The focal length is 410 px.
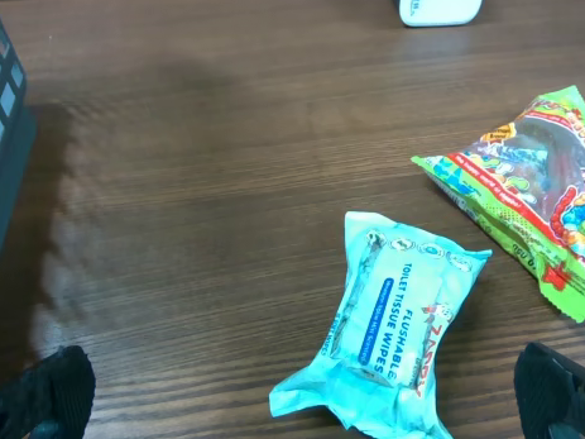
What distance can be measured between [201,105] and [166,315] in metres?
0.20

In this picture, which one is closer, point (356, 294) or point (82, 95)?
point (356, 294)

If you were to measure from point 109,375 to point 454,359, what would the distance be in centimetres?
18.2

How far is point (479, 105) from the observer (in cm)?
35.2

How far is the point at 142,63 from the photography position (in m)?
0.41

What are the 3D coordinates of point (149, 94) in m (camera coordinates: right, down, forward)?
(-0.130, -0.114, 0.380)

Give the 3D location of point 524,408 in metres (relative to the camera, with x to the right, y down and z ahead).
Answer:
(0.051, 0.041, 0.087)

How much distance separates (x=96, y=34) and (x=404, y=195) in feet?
1.28

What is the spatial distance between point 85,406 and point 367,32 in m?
0.45

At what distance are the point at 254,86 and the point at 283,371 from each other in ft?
0.87

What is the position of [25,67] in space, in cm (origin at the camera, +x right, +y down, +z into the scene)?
(-26.7, -15.2, 41.8)

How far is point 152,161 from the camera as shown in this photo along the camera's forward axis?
1.054 ft

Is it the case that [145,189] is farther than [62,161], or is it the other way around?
[62,161]

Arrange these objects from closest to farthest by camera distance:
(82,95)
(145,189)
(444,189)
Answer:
(444,189) < (145,189) < (82,95)

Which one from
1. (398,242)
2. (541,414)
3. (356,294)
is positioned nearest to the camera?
(541,414)

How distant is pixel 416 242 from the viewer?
0.22m

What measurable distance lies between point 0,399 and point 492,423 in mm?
201

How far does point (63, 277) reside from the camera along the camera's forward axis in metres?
0.26

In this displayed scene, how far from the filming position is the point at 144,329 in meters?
0.23

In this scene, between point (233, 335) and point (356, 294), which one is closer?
point (356, 294)

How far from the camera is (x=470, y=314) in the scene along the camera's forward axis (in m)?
0.23

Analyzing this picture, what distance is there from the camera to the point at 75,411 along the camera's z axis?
88mm

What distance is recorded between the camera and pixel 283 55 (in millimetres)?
416
